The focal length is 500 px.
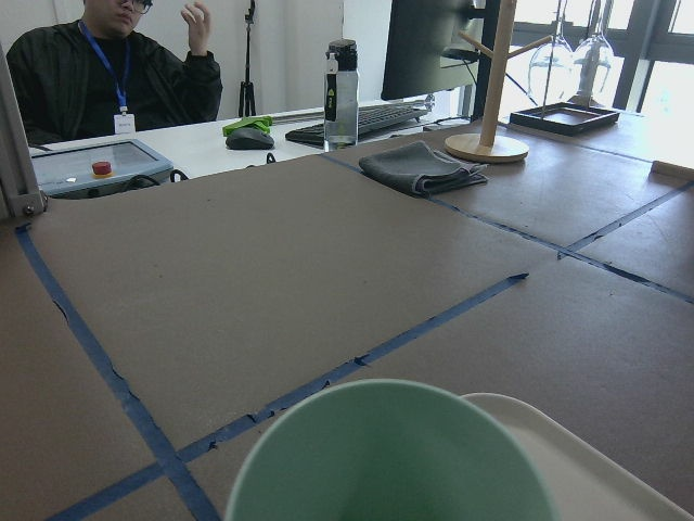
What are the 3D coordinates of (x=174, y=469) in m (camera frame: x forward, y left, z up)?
(0.252, 0.087, -0.103)

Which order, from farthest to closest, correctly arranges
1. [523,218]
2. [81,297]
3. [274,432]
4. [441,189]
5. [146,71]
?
[146,71]
[441,189]
[523,218]
[81,297]
[274,432]

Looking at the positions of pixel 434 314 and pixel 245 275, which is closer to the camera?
pixel 434 314

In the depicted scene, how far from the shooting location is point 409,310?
1.267 ft

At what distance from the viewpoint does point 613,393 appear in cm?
31.1

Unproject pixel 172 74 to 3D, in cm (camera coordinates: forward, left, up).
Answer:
(155.9, 54.0, 58.5)

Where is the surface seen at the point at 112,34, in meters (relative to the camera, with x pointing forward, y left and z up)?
(1.471, 0.688, 0.671)

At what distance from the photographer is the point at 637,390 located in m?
0.313

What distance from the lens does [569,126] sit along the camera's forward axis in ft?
2.959

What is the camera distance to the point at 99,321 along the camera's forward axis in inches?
14.28

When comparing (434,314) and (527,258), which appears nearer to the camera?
(434,314)

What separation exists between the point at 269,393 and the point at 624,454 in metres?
0.199

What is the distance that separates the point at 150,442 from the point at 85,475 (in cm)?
3.3

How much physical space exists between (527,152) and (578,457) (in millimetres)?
589

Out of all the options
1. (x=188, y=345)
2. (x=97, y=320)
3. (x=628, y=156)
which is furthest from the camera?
(x=628, y=156)

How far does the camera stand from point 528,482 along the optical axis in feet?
0.511

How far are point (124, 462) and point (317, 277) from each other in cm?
21.4

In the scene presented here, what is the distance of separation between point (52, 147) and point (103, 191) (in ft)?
1.199

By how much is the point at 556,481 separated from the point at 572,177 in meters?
0.546

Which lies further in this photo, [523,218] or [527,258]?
[523,218]

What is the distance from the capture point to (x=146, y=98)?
60.34 inches

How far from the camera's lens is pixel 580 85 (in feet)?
3.511

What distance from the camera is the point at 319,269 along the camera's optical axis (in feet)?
1.443
